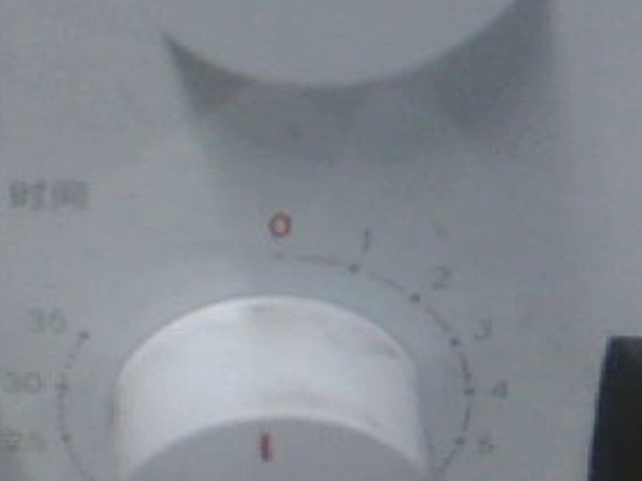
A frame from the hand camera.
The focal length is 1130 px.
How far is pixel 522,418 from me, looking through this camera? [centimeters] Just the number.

14.0

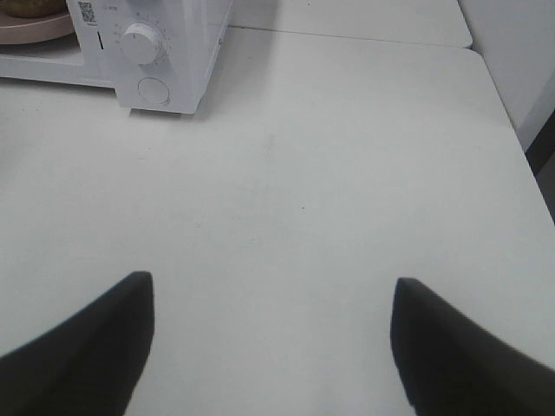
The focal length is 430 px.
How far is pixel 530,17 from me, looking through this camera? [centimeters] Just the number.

53.4

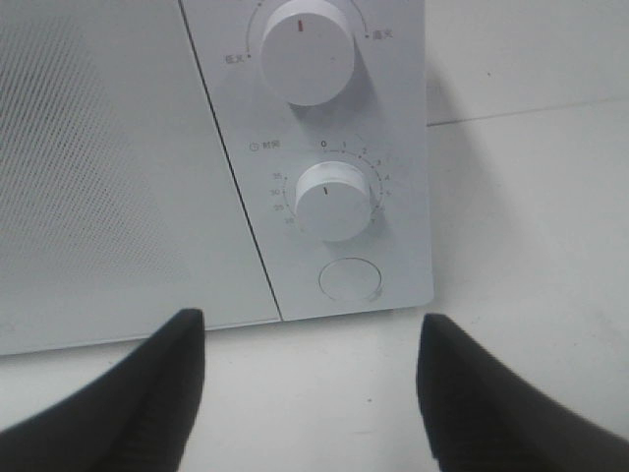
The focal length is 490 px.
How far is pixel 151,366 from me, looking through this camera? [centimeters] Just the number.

8.6

